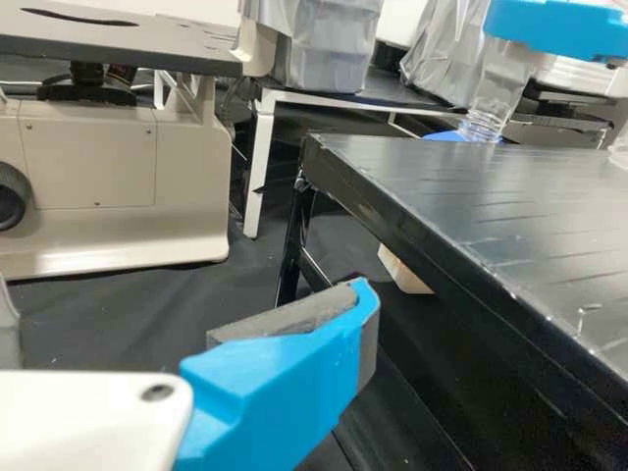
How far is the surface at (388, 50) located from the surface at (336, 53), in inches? I'd say 11.9 inches.
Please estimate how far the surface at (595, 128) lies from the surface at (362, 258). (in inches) Somewhere around 15.6 inches.
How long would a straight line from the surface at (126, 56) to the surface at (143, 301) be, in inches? About 7.2 inches, straight-line.
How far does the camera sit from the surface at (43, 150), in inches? Its depth is about 12.5 inches.
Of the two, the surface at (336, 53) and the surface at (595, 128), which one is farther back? The more distant is the surface at (595, 128).
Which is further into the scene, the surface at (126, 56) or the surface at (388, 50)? Probably the surface at (388, 50).
